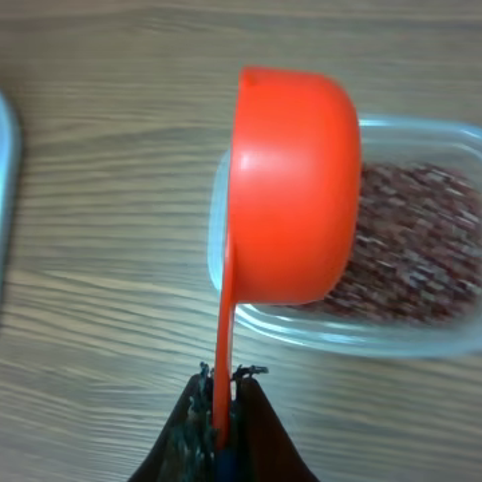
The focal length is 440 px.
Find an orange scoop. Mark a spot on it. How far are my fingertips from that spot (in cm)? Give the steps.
Where the fingertips would meet: at (233, 398), depth ≈ 9.5 cm
Orange scoop: at (296, 133), depth ≈ 8.9 cm
Forward = object depth − fingertip depth = 8.9 − 9.5 = -0.6 cm
Right of the fingertips ≈ 1.3 cm
Down from the fingertips ≈ -5.6 cm
Distance = √(forward² + right² + down²) = √((-0.6)² + 1.3² + (-5.6)²) = 5.8 cm
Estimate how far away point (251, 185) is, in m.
0.09
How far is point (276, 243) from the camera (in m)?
0.09
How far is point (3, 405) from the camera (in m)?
0.32
